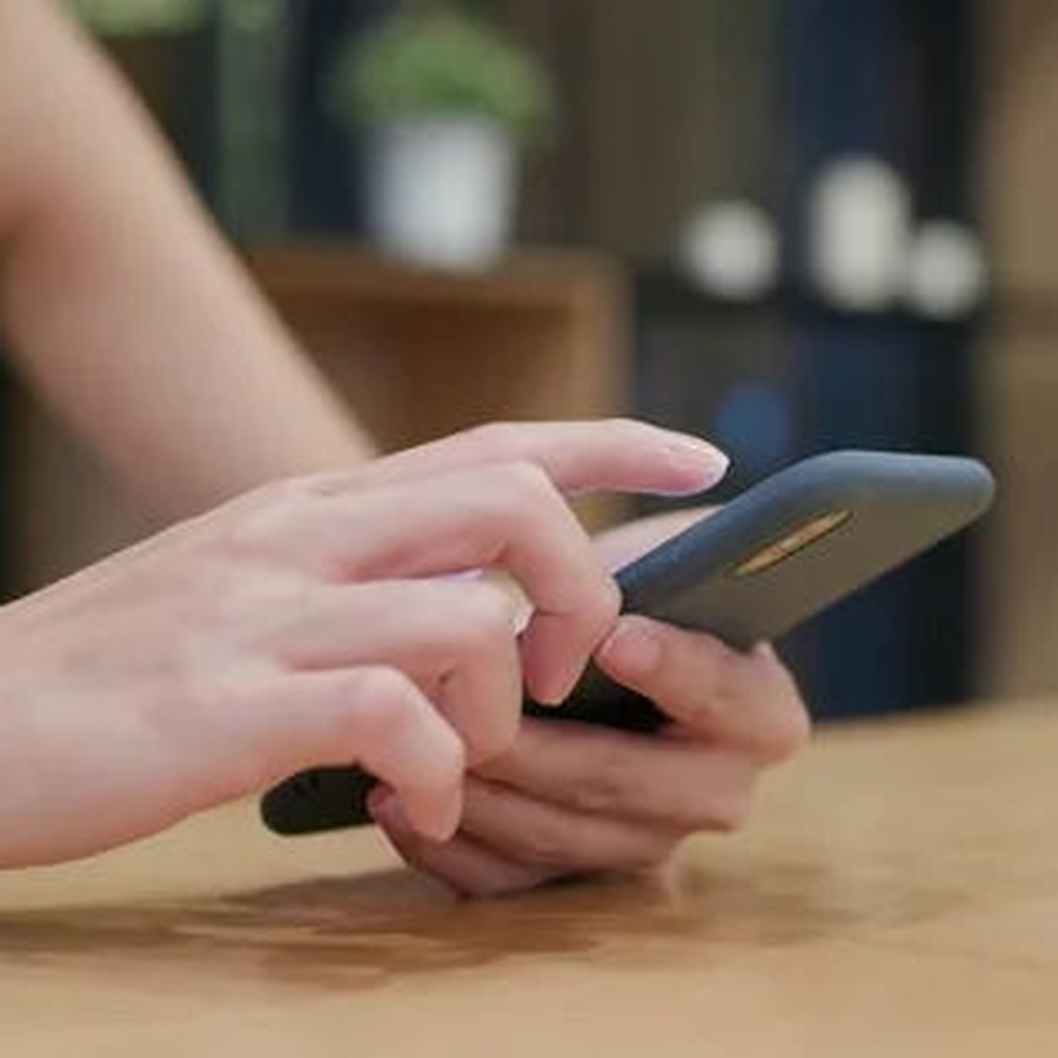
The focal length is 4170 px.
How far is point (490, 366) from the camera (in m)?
2.314
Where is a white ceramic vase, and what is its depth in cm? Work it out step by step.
Location: (440, 189)
Edges: (363, 152), (510, 225)
Span in the image = √((510 - 363)² + (225 - 152)²) = 164 px
Physical span ≈ 8.9 cm
Distance from the camera = focal length · physical span / span in the image = 4170 · 8.9 / 164 = 226.3 cm
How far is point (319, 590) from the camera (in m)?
0.735
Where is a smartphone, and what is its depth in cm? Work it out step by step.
Location: (731, 587)
Edges: (276, 828), (972, 460)
Span in the image = √((972 - 276)² + (828 - 460)²) = 787 px
Physical span ≈ 14.9 cm
Distance from the camera = focal length · physical span / span in the image = 4170 · 14.9 / 787 = 78.9 cm
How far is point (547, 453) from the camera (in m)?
0.774
